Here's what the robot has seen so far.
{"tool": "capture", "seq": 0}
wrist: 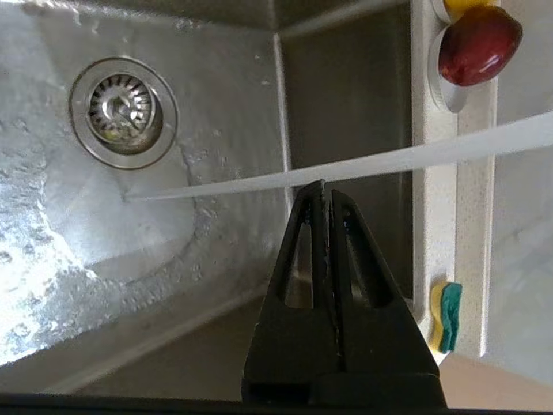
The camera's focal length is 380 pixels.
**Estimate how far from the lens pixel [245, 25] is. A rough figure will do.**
Roughly 51 centimeters.

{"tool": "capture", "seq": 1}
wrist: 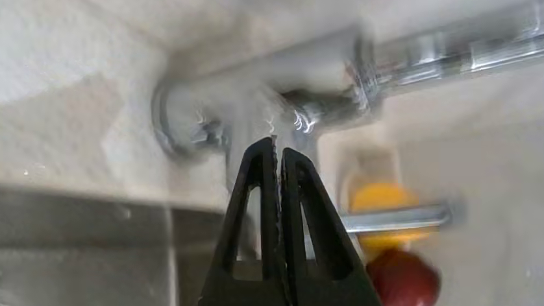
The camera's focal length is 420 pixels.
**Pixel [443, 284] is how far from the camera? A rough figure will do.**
Roughly 51 centimeters.

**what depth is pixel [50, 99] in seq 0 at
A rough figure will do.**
Roughly 37 centimeters.

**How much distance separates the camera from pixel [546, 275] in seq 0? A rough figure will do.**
Roughly 48 centimeters.

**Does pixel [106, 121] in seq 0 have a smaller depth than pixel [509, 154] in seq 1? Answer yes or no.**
Yes.

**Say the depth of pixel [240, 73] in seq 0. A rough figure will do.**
Roughly 53 centimeters.

